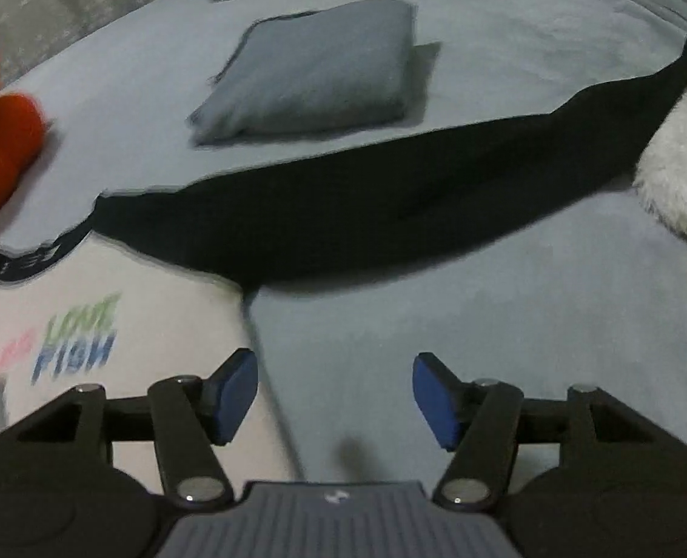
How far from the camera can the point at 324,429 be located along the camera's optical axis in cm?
19.9

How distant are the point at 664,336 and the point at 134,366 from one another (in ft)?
0.93

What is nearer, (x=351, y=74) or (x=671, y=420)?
(x=671, y=420)

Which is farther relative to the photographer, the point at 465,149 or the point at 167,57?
the point at 167,57

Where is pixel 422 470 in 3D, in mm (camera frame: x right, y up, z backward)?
(33, -81, -175)

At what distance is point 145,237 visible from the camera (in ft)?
1.02

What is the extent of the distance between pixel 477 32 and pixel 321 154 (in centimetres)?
22.3

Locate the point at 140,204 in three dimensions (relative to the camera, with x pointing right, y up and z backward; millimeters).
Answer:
(-164, 59, -337)

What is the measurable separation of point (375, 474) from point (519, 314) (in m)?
0.10

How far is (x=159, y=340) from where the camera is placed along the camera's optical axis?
0.25 metres

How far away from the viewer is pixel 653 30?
30.6cm

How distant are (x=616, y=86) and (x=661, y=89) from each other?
37mm

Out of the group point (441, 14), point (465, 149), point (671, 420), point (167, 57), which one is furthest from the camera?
point (167, 57)

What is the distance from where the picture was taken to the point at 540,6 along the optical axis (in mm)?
386

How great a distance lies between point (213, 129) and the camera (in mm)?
363

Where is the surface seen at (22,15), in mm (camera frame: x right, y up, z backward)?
(-1692, 1356, -1608)

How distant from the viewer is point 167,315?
0.841ft

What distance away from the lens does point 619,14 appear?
33.4 cm

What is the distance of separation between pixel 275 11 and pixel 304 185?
1.573ft

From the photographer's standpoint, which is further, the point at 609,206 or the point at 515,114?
the point at 515,114

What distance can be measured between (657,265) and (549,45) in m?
0.25

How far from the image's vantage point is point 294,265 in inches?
10.21

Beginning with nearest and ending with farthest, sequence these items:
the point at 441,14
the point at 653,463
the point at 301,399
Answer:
the point at 653,463, the point at 301,399, the point at 441,14
